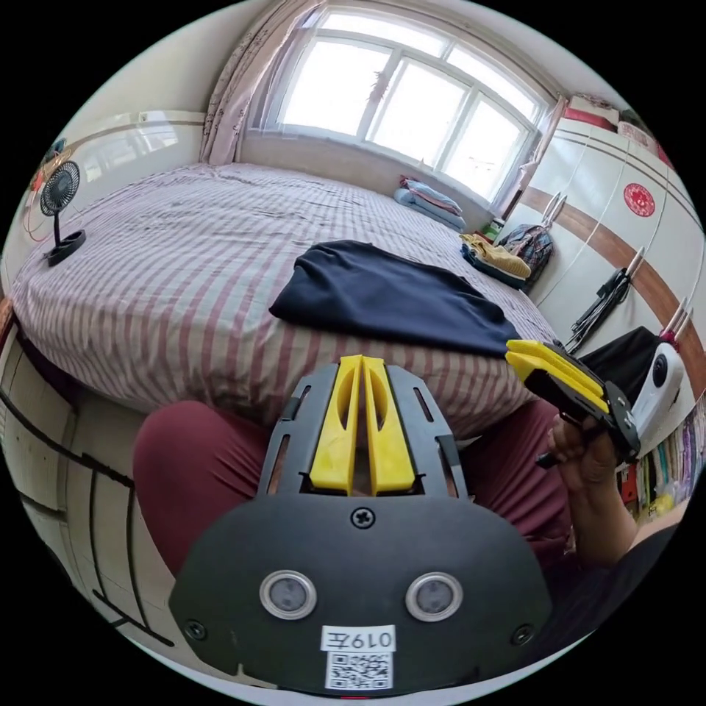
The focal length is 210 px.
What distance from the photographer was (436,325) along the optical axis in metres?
0.405

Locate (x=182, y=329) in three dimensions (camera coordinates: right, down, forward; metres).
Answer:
(-0.271, -0.044, 0.253)

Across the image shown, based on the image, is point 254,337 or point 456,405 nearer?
point 254,337

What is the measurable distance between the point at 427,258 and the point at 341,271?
520mm

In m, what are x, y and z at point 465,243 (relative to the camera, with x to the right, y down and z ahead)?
(0.709, -0.746, 1.120)

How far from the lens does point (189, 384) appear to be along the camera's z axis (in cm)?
28.5

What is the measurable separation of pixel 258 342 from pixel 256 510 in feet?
0.934

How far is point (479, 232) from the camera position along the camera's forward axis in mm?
2263

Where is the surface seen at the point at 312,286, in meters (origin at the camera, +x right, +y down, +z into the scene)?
(-0.073, -0.118, 0.328)

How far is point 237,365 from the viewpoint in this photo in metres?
0.289

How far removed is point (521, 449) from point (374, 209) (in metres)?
1.385

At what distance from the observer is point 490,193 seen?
6.950 ft

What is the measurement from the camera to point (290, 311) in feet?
0.974

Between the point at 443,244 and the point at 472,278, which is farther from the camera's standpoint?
the point at 443,244

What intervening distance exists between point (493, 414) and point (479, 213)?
2.954 m

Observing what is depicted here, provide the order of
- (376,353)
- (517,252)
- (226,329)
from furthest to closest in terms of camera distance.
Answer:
(517,252) → (376,353) → (226,329)

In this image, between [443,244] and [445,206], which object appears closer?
[443,244]

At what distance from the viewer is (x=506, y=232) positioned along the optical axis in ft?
6.328

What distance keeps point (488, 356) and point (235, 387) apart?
0.517m

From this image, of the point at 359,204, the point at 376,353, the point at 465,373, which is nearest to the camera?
the point at 376,353

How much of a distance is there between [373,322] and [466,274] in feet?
2.450

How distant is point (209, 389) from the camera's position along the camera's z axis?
30.0cm

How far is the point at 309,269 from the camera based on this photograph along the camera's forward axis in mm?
350
